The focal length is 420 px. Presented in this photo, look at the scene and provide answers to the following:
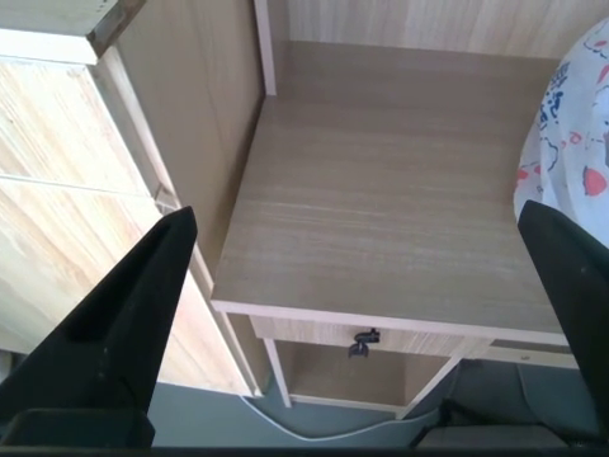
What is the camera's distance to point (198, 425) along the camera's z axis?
99.2 cm

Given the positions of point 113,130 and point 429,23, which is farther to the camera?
point 429,23

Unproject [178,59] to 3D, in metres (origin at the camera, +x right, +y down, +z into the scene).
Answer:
(-0.102, -0.137, 0.349)

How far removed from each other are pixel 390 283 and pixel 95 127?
294 millimetres

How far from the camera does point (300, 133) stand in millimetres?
556

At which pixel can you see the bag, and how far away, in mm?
(596, 165), 379 mm

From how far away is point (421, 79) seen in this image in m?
0.623

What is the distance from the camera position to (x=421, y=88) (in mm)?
611

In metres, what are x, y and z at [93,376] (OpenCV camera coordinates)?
(-0.038, 0.026, 0.076)

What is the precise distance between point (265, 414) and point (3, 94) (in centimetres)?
89.5

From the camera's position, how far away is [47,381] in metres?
0.074

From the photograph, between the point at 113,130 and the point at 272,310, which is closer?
the point at 113,130

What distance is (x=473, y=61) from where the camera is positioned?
0.646 m

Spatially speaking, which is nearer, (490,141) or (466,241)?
(466,241)

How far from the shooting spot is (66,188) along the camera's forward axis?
1.212ft

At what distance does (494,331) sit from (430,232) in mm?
121

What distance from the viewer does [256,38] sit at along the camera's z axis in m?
0.537

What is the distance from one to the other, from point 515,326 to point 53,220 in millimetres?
460
